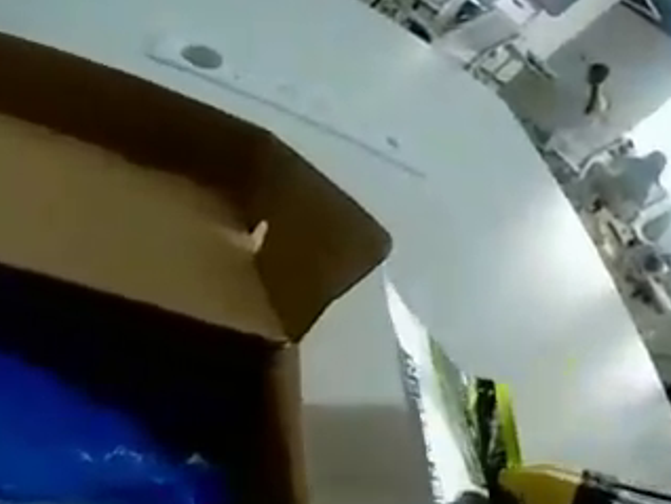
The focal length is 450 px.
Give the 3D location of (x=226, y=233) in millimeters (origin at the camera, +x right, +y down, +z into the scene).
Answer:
(-44, -9, 177)

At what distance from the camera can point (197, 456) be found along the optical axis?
0.338 feet

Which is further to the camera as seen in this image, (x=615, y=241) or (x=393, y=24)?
(x=615, y=241)

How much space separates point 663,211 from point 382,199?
4296mm

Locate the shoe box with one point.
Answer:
(70, 228)

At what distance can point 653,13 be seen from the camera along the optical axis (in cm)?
427.0

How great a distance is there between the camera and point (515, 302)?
0.390 metres

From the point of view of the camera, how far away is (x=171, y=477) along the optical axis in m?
0.094

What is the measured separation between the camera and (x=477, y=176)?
0.544m

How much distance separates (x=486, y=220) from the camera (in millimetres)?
468

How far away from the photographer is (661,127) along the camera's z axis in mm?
4093

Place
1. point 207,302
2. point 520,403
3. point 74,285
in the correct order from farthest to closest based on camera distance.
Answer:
point 520,403, point 207,302, point 74,285

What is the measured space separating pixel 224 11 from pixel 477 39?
217.5 cm

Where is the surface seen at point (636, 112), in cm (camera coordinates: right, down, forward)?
(346.8, -188.2, 434.4)

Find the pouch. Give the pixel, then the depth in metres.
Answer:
[439, 405], 0.203 metres

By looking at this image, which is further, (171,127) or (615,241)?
(615,241)

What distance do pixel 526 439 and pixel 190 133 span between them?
29.4 centimetres

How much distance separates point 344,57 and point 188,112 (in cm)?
38.1

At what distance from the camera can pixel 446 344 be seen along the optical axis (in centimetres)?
29.4
